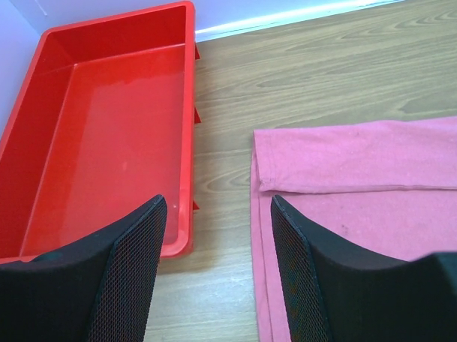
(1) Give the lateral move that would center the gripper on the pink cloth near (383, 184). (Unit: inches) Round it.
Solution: Maybe 8 in to the right.
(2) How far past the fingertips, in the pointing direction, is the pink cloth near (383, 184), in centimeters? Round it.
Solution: Estimated 14 cm.
